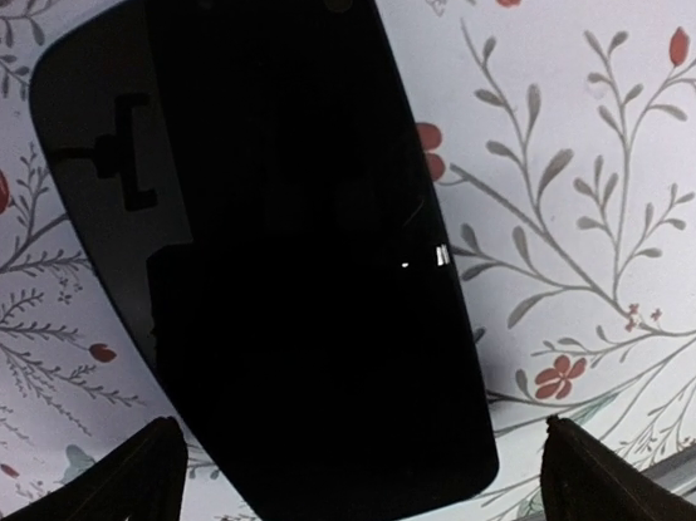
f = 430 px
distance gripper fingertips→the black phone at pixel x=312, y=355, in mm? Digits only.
28
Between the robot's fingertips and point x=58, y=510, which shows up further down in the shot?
point x=58, y=510
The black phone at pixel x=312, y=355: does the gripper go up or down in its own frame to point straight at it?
up
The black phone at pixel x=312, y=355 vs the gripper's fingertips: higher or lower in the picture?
higher
